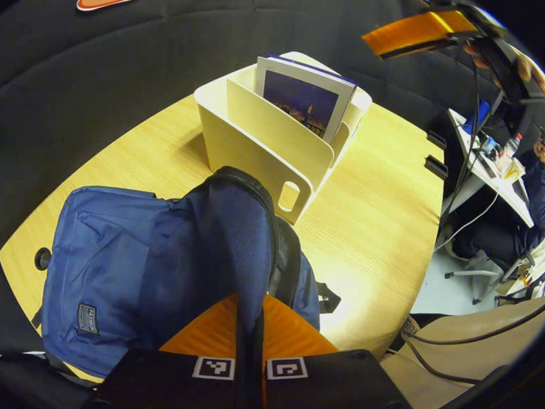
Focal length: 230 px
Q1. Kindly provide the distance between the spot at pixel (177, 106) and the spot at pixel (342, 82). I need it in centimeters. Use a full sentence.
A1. Measured in 3D, the distance from the spot at pixel (177, 106) to the spot at pixel (342, 82) is 45.4 centimeters.

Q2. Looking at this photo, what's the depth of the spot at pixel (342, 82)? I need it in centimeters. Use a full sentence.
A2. The z-distance from the camera to the spot at pixel (342, 82) is 28.1 centimeters.

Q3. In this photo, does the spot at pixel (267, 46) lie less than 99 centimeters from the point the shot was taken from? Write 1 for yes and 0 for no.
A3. 1

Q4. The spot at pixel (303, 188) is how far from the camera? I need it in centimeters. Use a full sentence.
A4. From the lens, the spot at pixel (303, 188) is about 31.5 centimeters away.

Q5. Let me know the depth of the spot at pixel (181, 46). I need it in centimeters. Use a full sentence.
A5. The distance from the camera to the spot at pixel (181, 46) is 39.8 centimeters.

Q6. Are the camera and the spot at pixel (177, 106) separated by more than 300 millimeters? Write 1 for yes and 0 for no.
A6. 1

